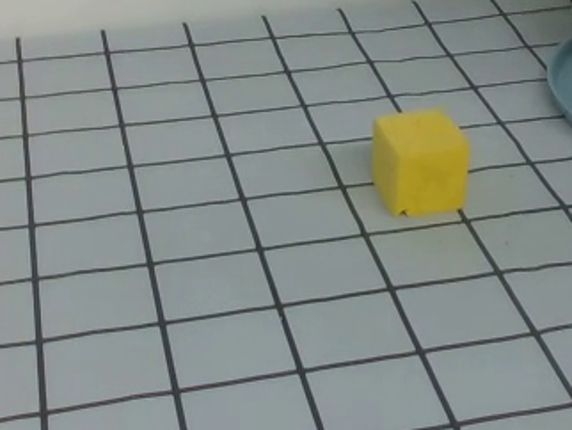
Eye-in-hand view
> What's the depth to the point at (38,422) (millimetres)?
389 millimetres
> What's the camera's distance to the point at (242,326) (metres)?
0.432 metres
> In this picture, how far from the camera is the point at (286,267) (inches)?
18.3 inches
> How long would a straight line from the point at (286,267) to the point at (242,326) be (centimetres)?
4.3 centimetres
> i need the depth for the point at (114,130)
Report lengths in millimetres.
556 millimetres
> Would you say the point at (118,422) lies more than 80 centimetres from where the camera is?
no
